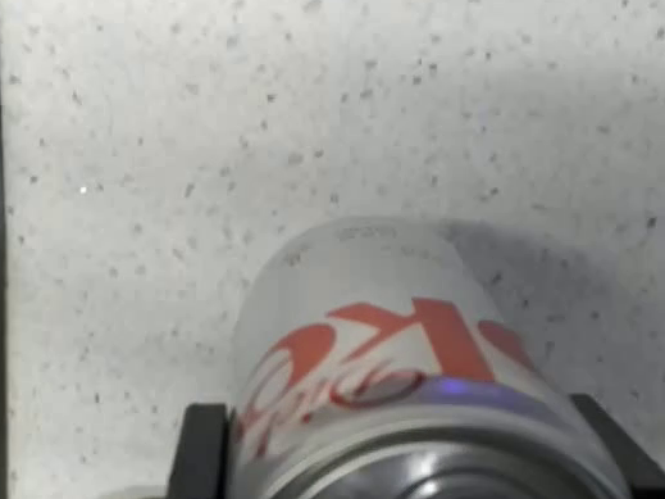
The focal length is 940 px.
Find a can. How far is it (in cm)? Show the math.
Pixel: (431, 488)
Edges: (232, 436), (596, 436)
Apparent span = 596 - 232 = 364 px
Real span ≈ 5.2 cm
Depth = focal length × real span / apparent span = 940 × 5.2 / 364 = 13.4 cm
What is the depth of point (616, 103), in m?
0.229
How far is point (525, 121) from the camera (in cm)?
23.3
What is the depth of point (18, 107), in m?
0.241
